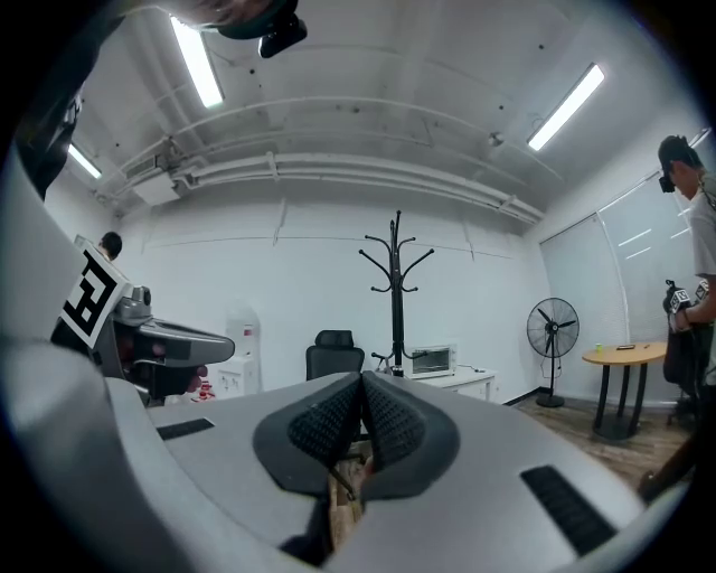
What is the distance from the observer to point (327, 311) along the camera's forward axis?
5.620 ft

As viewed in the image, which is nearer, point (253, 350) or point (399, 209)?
point (253, 350)

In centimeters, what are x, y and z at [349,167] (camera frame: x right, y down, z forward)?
(-13.0, -135.7, 166.4)

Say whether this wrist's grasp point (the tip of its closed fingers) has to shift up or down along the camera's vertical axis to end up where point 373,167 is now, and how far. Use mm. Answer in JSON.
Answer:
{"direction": "up", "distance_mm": 1410}

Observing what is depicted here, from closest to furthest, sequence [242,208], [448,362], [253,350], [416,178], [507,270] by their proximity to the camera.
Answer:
[448,362]
[253,350]
[416,178]
[242,208]
[507,270]

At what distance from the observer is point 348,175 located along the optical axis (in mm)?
1705

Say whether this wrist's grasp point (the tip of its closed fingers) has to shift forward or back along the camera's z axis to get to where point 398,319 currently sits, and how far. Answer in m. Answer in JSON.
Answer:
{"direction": "forward", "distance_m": 0.682}

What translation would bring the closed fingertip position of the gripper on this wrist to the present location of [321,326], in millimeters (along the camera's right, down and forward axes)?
(-394, 333, 1566)

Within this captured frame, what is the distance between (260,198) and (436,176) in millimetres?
2256

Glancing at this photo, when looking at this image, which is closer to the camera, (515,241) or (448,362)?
(448,362)

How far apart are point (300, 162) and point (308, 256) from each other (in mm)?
1086

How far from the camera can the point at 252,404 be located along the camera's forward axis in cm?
6.2

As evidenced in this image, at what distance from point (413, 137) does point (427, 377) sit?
2.939 metres

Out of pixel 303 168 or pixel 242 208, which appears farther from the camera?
pixel 242 208

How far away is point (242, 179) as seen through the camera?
1619 mm

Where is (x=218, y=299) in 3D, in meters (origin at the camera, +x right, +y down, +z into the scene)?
(-1.621, 0.127, 1.596)

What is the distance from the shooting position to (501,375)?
1709mm

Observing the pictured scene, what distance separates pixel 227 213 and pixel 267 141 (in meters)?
1.081

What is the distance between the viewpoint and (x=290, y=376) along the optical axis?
1.523 m

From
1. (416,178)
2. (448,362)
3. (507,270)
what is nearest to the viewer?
(448,362)

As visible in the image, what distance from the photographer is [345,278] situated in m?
1.821

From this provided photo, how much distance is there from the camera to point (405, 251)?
1986 millimetres

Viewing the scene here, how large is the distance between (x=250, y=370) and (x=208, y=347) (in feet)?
5.400

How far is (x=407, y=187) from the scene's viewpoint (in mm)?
1808

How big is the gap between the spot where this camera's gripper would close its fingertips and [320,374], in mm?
1523

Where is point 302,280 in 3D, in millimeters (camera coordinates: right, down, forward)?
(-628, -84, 1762)

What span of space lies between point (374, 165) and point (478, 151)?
209.3 cm
